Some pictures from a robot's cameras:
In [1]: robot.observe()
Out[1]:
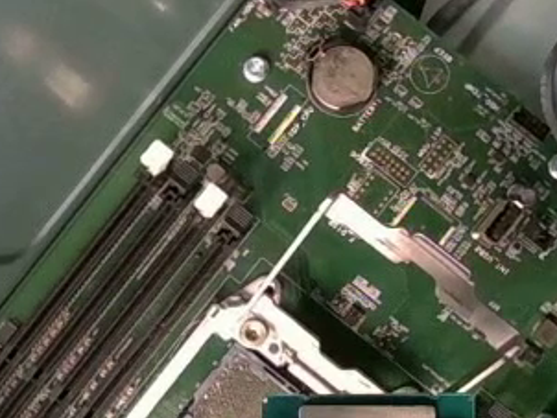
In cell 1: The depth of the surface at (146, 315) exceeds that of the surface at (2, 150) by 6.1 centimetres.
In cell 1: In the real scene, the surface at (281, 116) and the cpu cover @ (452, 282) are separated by 7.5 centimetres, point to point.
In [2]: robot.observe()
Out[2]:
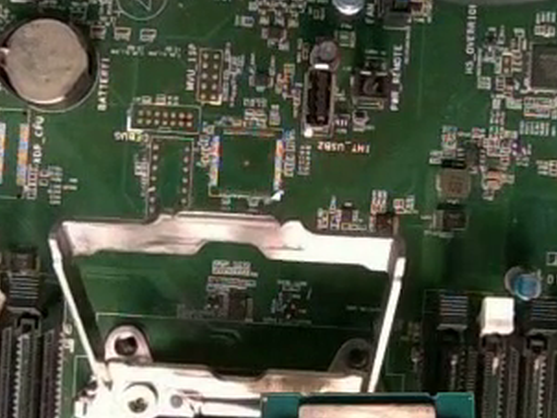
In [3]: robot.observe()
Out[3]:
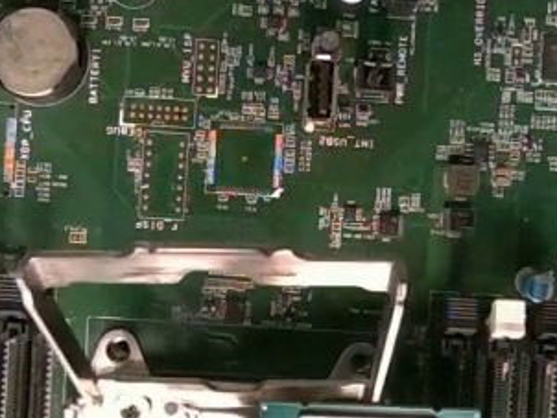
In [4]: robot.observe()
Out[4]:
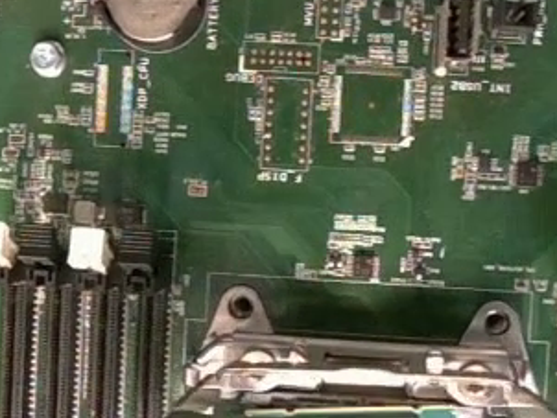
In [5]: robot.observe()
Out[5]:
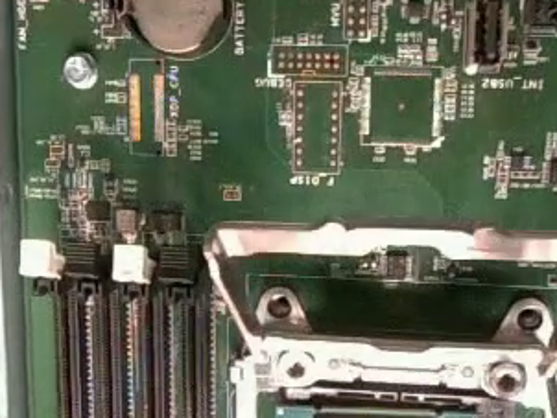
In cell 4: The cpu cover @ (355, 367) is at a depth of 15.2 centimetres.
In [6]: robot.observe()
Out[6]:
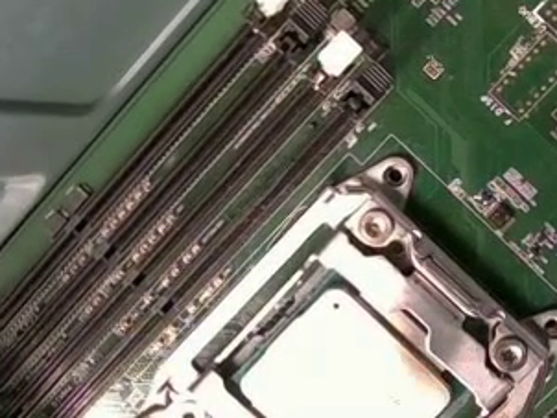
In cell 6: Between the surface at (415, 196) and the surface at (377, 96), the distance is 2.7 centimetres.
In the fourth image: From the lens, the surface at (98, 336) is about 16.3 centimetres away.
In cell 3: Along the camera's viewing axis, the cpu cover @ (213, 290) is 17.0 centimetres out.
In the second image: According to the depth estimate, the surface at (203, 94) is 17.9 centimetres from the camera.
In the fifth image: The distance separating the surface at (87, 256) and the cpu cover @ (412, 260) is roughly 7.0 centimetres.
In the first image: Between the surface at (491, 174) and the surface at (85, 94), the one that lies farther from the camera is the surface at (491, 174).
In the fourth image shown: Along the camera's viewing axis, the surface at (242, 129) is 16.2 centimetres out.
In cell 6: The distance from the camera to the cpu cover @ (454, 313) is 17.7 centimetres.
